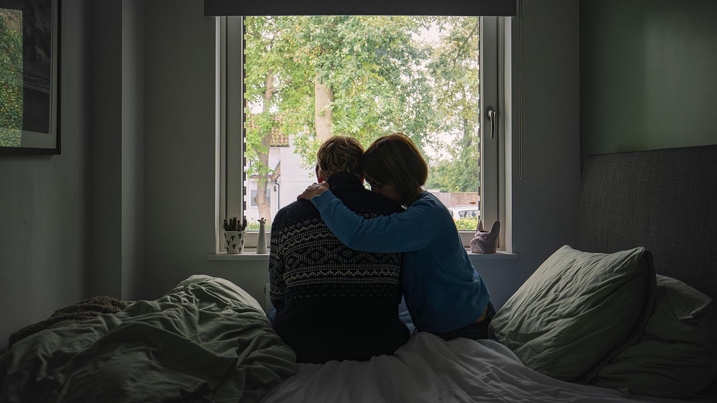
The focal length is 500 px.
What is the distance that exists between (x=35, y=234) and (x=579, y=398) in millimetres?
1818

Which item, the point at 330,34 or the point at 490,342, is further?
the point at 330,34

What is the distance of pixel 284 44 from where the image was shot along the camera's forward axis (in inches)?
101

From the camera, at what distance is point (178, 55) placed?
2475 mm

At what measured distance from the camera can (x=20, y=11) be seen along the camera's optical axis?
165 cm

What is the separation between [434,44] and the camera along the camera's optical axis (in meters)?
2.59

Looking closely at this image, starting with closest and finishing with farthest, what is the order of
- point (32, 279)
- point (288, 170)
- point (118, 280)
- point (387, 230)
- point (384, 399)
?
point (384, 399) → point (387, 230) → point (32, 279) → point (118, 280) → point (288, 170)

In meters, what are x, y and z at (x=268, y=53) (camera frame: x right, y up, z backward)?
(-0.47, 0.77, -2.58)

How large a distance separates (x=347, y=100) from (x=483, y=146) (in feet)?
2.49

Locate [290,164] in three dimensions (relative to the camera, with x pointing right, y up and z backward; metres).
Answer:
(-0.36, 0.20, -2.60)

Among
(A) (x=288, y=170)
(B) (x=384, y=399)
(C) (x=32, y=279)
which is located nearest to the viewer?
(B) (x=384, y=399)

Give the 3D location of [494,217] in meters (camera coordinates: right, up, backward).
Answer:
(0.72, -0.09, -2.64)

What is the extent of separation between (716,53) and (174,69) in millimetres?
2253

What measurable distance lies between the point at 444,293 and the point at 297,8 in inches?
63.4

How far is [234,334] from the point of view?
4.36ft

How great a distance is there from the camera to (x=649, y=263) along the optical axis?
49.6 inches

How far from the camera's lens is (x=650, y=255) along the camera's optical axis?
1273mm

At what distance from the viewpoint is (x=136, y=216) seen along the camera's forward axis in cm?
237

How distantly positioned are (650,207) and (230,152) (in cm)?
191

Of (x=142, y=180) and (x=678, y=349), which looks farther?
(x=142, y=180)

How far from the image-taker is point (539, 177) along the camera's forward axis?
2.51 meters

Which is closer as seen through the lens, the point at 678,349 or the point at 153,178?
the point at 678,349

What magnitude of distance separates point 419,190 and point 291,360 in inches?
27.5
